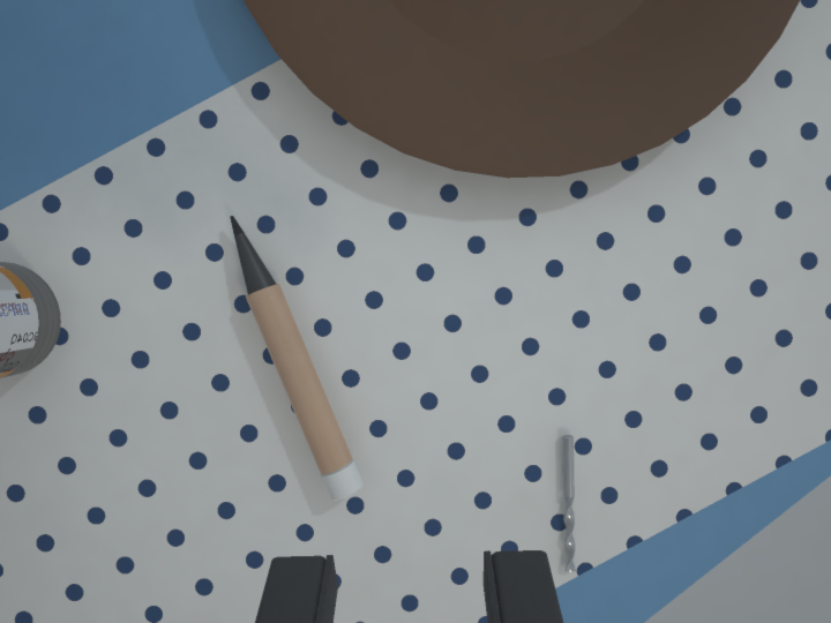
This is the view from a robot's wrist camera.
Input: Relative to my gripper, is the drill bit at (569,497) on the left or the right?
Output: right
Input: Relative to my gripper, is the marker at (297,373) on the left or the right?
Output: left
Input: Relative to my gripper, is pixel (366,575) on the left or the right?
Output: left
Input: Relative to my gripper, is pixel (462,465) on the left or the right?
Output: right
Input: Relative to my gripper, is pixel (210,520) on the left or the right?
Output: left
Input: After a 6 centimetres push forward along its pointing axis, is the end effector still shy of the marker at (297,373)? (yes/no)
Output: Yes.
